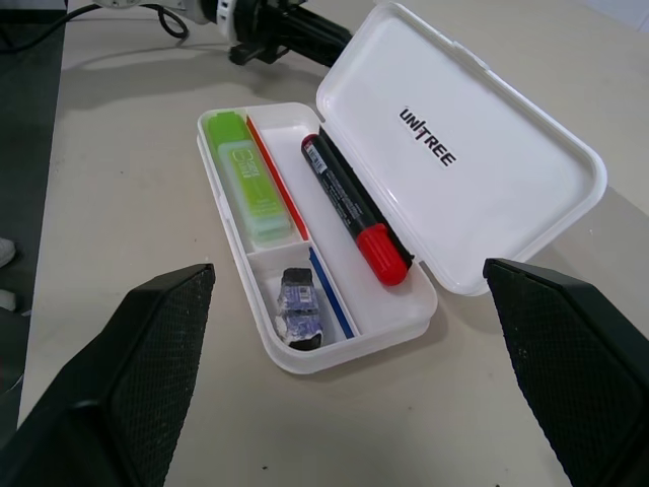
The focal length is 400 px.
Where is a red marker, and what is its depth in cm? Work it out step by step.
Location: (354, 210)
Edges: (341, 217), (364, 203)
Span in pixels = sqrt((364 - 341)^2 + (217 - 203)^2) = 27 px
True span: about 1.6 cm
Depth = focal length * true span / span in pixels = 400 * 1.6 / 27 = 23.7 cm
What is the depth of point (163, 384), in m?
0.07
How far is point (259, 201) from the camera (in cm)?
23.2
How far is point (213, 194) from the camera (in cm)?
24.6
